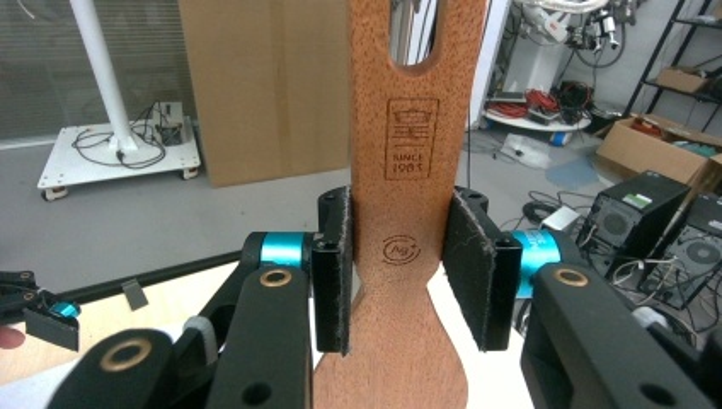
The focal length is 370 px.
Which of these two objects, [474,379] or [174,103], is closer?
[474,379]

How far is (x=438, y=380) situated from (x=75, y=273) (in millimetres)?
1605

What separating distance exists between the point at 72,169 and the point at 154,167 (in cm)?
34.9

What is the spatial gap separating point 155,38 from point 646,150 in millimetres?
2788

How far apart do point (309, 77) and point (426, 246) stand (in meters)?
1.74

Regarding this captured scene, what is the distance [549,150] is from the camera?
2475 millimetres

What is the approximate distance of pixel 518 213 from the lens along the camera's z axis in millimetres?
1858

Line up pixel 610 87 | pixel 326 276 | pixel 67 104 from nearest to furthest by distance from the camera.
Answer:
pixel 326 276 < pixel 67 104 < pixel 610 87

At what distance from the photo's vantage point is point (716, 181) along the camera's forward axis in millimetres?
1945

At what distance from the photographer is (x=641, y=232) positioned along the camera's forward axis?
1350 millimetres

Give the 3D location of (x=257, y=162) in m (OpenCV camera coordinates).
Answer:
(-0.513, -0.205, 1.846)

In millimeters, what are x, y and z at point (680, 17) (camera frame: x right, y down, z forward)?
(2004, -1167, 2313)

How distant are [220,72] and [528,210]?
1.58 m

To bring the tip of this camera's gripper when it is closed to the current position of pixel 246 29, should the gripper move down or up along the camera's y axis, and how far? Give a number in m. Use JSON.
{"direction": "up", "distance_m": 0.712}

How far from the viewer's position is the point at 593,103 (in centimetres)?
284.3

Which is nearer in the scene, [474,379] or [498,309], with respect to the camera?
[498,309]

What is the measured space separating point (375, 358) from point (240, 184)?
185.4 centimetres

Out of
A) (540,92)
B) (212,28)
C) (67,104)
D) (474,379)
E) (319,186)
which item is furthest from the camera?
(540,92)

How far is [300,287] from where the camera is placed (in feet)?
0.21

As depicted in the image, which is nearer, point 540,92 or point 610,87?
point 540,92

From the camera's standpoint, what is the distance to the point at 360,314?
0.342 ft

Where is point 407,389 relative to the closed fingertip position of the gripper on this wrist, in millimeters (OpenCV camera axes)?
(6, 51, 3)

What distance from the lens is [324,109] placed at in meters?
1.83

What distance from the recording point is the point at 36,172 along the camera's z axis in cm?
181.2

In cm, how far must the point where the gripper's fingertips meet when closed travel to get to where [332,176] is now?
189.4

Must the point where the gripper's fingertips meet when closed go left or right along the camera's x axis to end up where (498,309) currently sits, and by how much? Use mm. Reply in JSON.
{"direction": "right", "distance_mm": 19}

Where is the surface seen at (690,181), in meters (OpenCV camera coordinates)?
(1.696, -0.115, 1.891)
